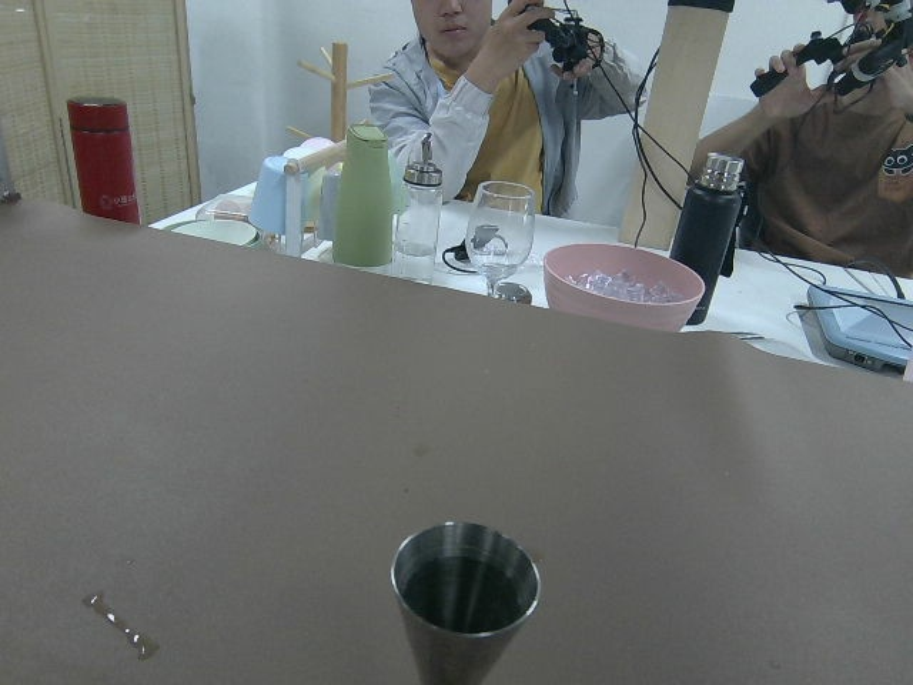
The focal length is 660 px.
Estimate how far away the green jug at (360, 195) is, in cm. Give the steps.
Actual size: about 5.9 cm
Endpoints: (338, 195), (391, 195)
Size in pixels = 391 - 338 = 53 px
Depth = focal length * actual size / size in pixels = 660 * 5.9 / 53 = 73.5 cm
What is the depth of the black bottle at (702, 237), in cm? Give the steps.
Actual size: about 6.8 cm
Endpoints: (677, 231), (728, 245)
Size in pixels = sqrt((728 - 677)^2 + (245 - 231)^2) = 53 px
Depth = focal length * actual size / size in pixels = 660 * 6.8 / 53 = 84.7 cm
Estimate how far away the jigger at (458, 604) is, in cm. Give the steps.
Actual size: about 4.5 cm
Endpoints: (404, 620), (538, 581)
Size in pixels = sqrt((538 - 404)^2 + (620 - 581)^2) = 140 px
Depth = focal length * actual size / size in pixels = 660 * 4.5 / 140 = 21.2 cm
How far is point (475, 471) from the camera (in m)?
0.438
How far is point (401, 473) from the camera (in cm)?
42.8
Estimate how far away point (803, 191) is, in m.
1.531
